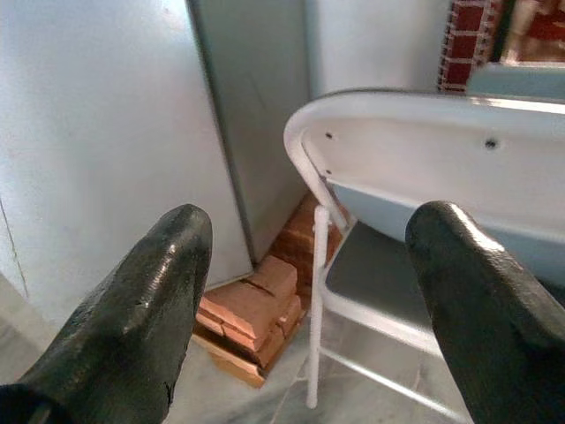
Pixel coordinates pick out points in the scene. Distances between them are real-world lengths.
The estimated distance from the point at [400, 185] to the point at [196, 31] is 352 millimetres.
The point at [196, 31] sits 502 millimetres from the camera.
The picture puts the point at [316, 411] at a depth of 814 millimetres.
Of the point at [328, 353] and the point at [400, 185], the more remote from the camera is the point at [328, 353].
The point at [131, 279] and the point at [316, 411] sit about 879 millimetres from each other.
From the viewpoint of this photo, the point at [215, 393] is 880 millimetres away.
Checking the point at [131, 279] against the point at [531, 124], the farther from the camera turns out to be the point at [531, 124].
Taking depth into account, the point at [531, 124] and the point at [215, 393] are 883 millimetres apart.
